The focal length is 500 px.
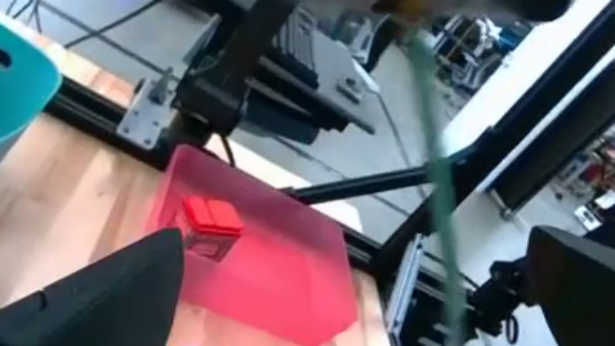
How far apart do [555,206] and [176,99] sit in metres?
5.587

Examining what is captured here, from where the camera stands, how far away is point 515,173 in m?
4.937

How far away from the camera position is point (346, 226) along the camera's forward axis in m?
0.826

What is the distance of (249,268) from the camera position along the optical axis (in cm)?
62.6

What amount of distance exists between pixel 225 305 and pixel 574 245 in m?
0.479

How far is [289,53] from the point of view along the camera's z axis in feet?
3.711

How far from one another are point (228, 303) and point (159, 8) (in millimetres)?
3341

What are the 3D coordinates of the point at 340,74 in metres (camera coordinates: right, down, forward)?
(0.091, -0.271, 1.363)

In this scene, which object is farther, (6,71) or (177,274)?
(6,71)

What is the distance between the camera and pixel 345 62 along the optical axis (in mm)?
1493

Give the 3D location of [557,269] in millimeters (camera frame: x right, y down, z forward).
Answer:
(48, 19, 96)

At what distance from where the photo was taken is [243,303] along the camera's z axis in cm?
53.4

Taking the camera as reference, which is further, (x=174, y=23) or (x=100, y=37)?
(x=174, y=23)

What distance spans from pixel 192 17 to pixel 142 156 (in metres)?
3.266

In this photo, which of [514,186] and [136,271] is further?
[514,186]

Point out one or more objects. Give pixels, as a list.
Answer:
- green handle [440, 183]

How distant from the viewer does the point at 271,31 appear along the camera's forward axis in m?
0.564

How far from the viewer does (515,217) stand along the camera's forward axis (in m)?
5.008
